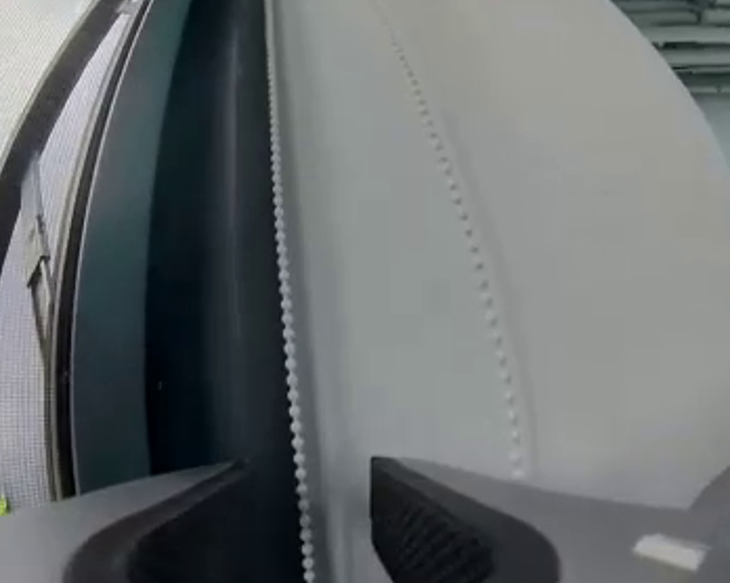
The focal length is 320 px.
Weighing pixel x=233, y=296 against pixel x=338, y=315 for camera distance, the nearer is pixel x=233, y=296.
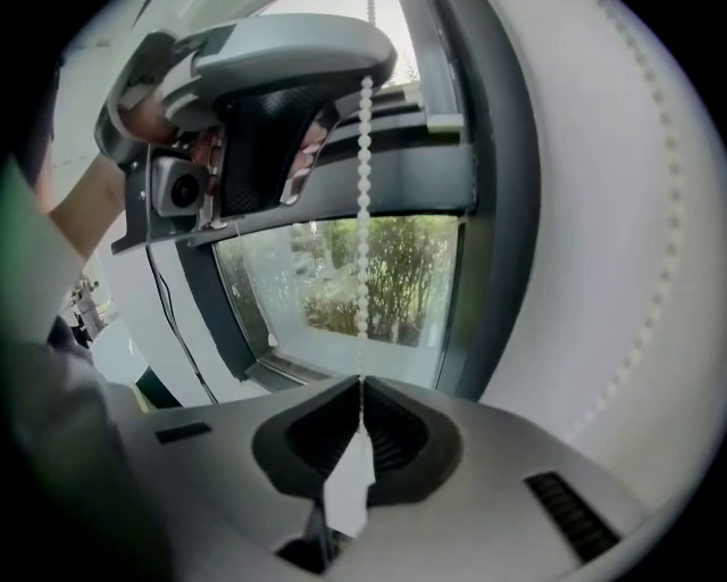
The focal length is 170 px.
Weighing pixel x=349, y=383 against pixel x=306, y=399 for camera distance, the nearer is pixel x=306, y=399.
